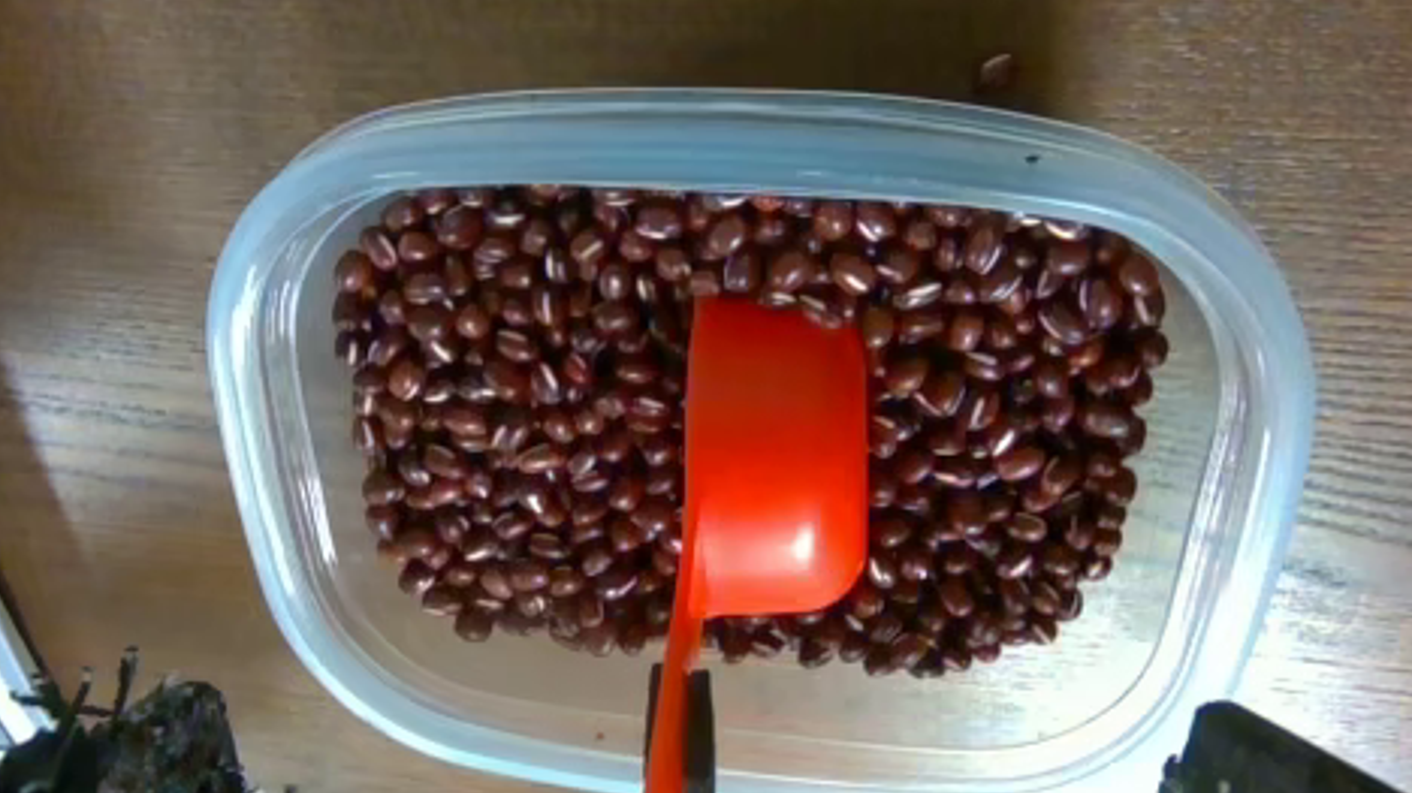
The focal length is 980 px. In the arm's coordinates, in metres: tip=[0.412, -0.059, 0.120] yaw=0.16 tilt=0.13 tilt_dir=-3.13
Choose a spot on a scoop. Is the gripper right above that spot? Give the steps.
Scoop: pixel (773, 399)
Spot straight below the gripper: (770, 456)
Gap right in the image ≈ 0.000 m
Gap up in the image ≈ 0.007 m
Image right, in the arm's axes = (cos(yaw), sin(yaw)) = (cos(0.16), sin(0.16)) = (0.987, 0.159)
Image up, in the arm's axes = (-sin(yaw), cos(yaw)) = (-0.159, 0.987)
Move = gap right × image right + gap up × image up = 0.000 × (0.987, 0.159) + 0.007 × (-0.159, 0.987) = (-0.001, 0.007) m
New position = tip + move = (0.412, -0.059) + (-0.001, 0.007) = (0.411, -0.052) m
Length of the move = √((-0.001)² + 0.007²) = 0.007 m
Lined up (within 0.02 m)? 0.007 < 0.02, so yes
